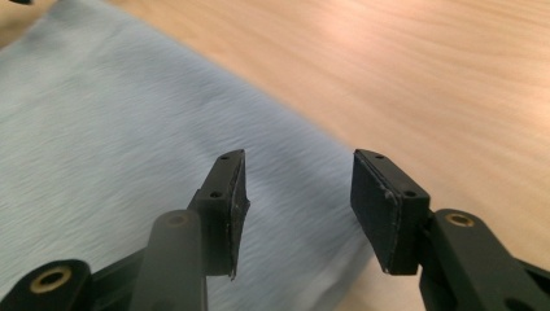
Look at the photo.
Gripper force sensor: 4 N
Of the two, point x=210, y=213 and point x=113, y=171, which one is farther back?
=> Between point x=210, y=213 and point x=113, y=171, the greater distance from the camera belongs to point x=113, y=171.
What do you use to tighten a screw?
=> A screwdriver
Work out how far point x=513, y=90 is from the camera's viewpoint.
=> The camera is separated from point x=513, y=90 by 16.4 cm.
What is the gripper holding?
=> The gripper isn't holding anything.
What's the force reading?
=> The force sensor reads 4 N.
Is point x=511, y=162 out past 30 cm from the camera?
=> no
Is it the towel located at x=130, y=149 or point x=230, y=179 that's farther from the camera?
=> Of the pair the towel located at x=130, y=149 and point x=230, y=179, the one farther out is the towel located at x=130, y=149.
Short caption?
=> Open gripper above a cloth
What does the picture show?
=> A black two-fingered gripper is open above a grey-blue cloth lying on a light wooden surface.
